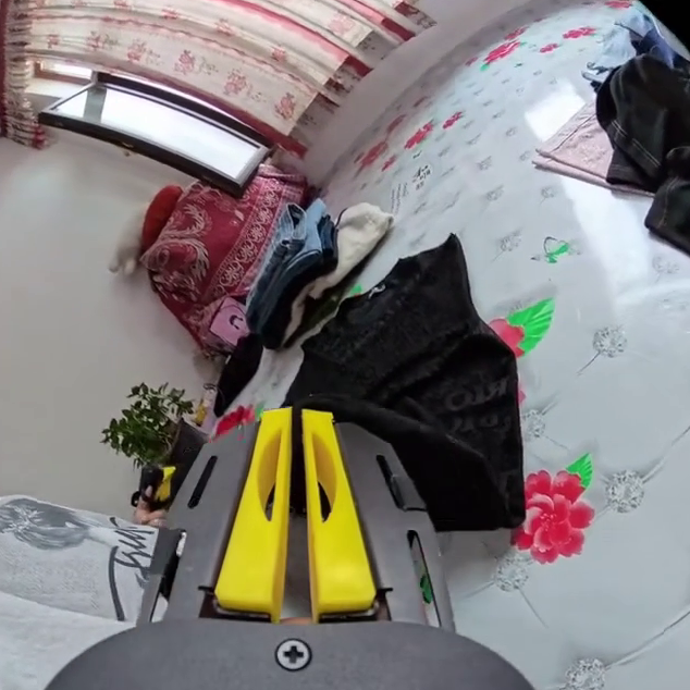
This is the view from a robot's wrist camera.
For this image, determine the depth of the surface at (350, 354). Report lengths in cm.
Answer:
64.2 cm.
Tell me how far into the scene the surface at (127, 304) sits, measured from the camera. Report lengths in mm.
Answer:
1578 mm.
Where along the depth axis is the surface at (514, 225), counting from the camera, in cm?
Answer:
44.5 cm.
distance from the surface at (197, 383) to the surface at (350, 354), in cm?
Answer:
142.7 cm.
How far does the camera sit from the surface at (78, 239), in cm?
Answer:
146.2 cm.
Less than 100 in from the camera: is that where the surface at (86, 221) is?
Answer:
Yes.
